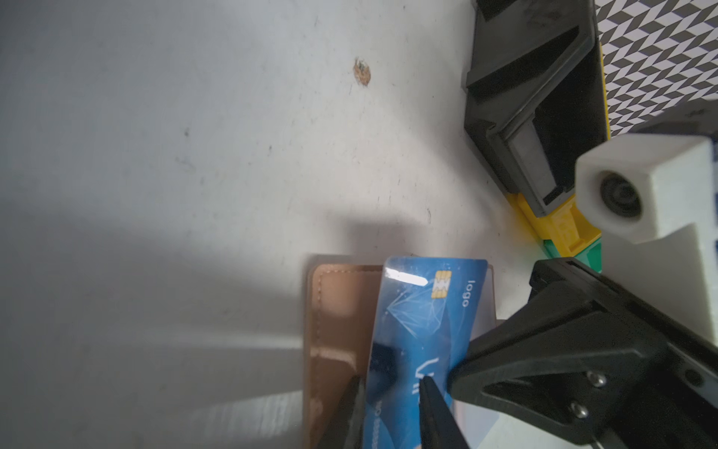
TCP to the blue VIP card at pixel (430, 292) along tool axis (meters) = 0.017
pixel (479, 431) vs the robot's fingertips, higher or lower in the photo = lower
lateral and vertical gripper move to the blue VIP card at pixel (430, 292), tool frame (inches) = right: 0.8, up: 1.0
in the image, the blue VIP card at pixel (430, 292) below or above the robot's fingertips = above
